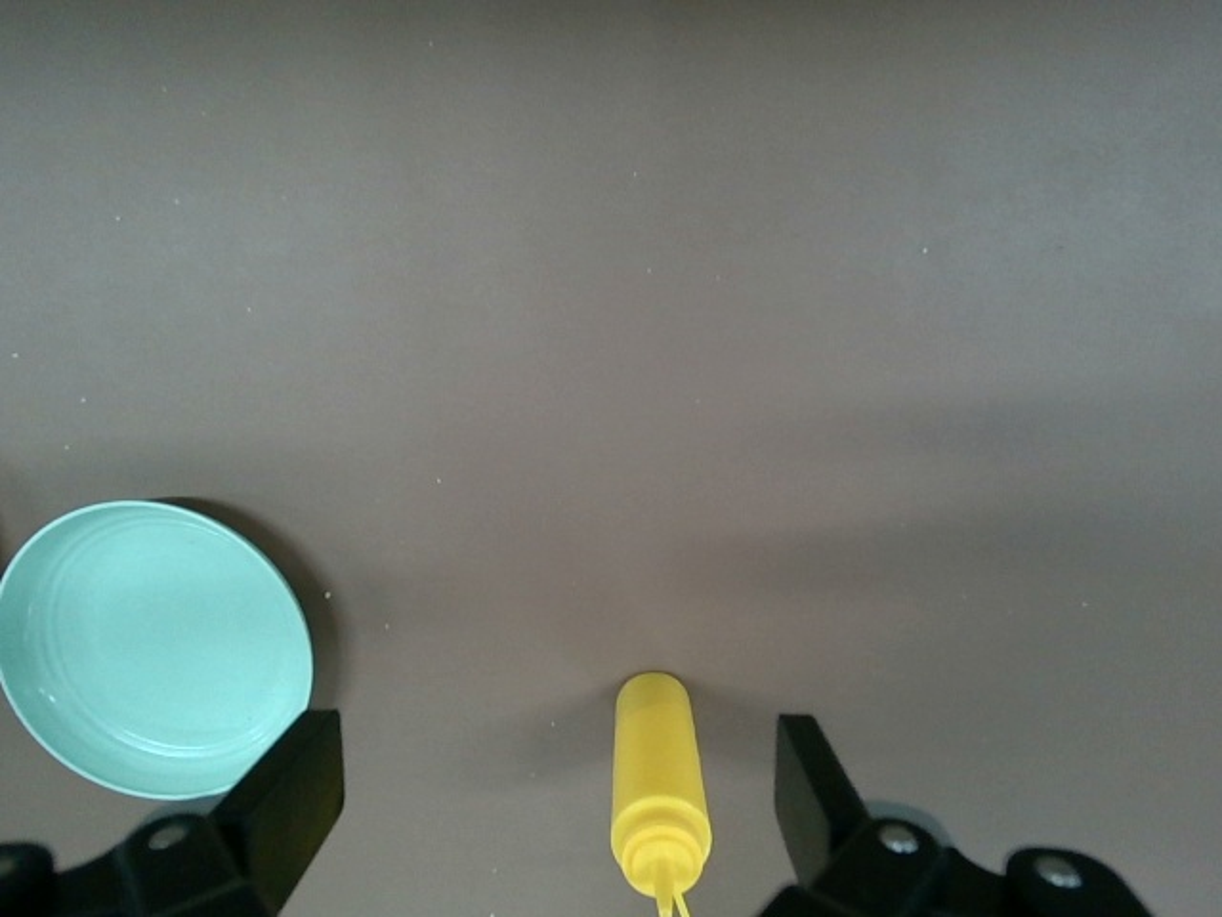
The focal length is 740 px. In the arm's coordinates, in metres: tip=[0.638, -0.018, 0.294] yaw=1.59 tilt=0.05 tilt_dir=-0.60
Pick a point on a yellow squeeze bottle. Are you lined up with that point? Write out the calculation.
Yellow squeeze bottle: at (659, 810)
Spot straight below the gripper: (607, 483)
Gap right in the image ≈ 0.027 m
Gap up in the image ≈ -0.131 m
Image right, in the arm's axes = (cos(yaw), sin(yaw)) = (cos(1.59), sin(1.59)) = (-0.019, 1.000)
Image up, in the arm's axes = (-sin(yaw), cos(yaw)) = (-1.000, -0.019)
Move = gap right * image right + gap up * image up = 0.027 * (-0.019, 1.000) + (-0.131) * (-1.000, -0.019) = (0.130, 0.029) m
New position = tip + move = (0.638, -0.018) + (0.130, 0.029) = (0.768, 0.011) m
Distance to move = sqrt(0.130^2 + 0.029^2) = 0.133 m
Lined up (within 0.02 m)? 0.133 >= 0.02, so no
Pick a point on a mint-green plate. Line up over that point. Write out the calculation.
Mint-green plate: at (159, 667)
Spot straight below the gripper: (607, 483)
Gap right in the image ≈ -0.294 m
Gap up in the image ≈ -0.121 m
Image right, in the arm's axes = (cos(yaw), sin(yaw)) = (cos(1.59), sin(1.59)) = (-0.019, 1.000)
Image up, in the arm's axes = (-sin(yaw), cos(yaw)) = (-1.000, -0.019)
Move = gap right * image right + gap up * image up = -0.294 * (-0.019, 1.000) + (-0.121) * (-1.000, -0.019) = (0.127, -0.292) m
New position = tip + move = (0.638, -0.018) + (0.127, -0.292) = (0.765, -0.310) m
Distance to move = sqrt(0.127^2 + (-0.292)^2) = 0.318 m
Lined up before moving (within 0.02 m)? 0.318 >= 0.02, so no
